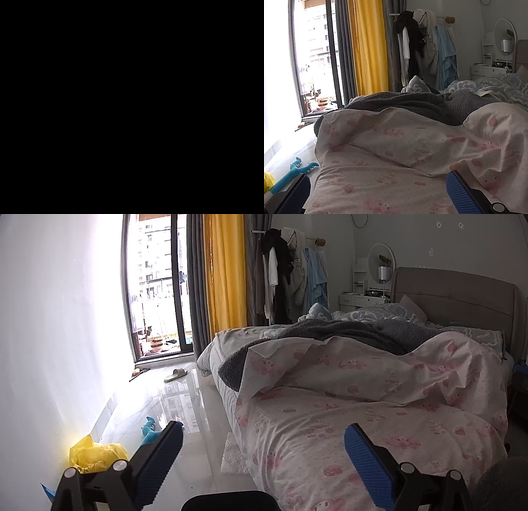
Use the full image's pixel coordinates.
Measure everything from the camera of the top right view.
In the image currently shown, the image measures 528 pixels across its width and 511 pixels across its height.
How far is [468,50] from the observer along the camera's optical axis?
2392mm

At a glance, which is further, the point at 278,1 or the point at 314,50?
the point at 314,50

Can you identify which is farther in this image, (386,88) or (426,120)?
(386,88)

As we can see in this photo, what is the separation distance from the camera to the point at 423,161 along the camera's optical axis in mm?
426

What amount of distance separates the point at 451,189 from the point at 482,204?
0.04 meters

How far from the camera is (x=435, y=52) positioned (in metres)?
2.11

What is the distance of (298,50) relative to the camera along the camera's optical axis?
7.212ft

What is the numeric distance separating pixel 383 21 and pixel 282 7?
146.3 centimetres

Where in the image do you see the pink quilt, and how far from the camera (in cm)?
(392, 186), 36.6 cm

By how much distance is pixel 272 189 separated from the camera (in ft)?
2.67

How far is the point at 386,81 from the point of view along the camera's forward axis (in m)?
2.22

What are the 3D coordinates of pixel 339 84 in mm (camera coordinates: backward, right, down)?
(-2407, -829, -339)

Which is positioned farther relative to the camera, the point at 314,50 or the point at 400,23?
the point at 314,50

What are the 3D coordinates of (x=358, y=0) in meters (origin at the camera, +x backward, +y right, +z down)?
(-1.830, -0.433, -1.382)

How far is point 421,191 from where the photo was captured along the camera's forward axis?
34.4 cm

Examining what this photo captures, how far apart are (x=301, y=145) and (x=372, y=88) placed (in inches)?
43.82

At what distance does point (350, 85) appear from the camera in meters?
2.09

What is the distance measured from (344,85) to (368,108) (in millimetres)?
1631
